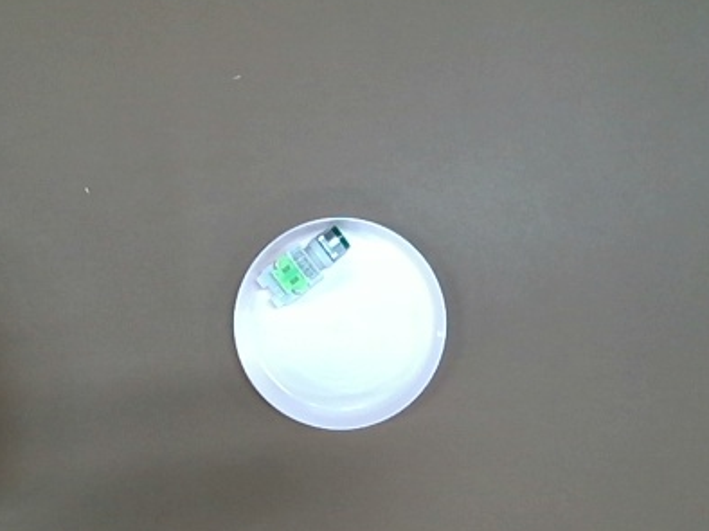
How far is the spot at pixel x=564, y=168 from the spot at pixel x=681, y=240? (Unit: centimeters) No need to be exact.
Roughly 12 cm.
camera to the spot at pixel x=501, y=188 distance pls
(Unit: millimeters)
624 mm.
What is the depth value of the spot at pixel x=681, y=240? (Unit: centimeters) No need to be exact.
About 62 cm from the camera.
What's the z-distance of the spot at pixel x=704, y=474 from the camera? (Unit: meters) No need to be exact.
It's 0.62 m away.
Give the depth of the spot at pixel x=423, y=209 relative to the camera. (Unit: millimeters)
It's roughly 623 mm from the lens.
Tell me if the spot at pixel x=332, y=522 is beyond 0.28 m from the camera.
Yes
